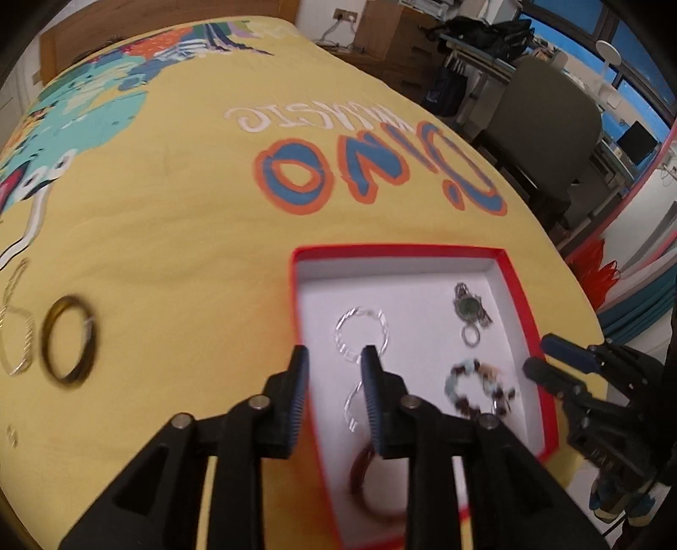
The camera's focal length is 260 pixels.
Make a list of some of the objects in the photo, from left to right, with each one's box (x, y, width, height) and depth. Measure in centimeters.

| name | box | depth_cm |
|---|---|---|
| white box with red rim | [291, 244, 268, 306] | 21.5 |
| silver keychain | [335, 306, 54, 127] | 17.8 |
| small ring | [335, 307, 54, 57] | 18.0 |
| brown bangle | [350, 443, 57, 81] | 14.3 |
| silver keychain | [454, 283, 39, 65] | 20.9 |

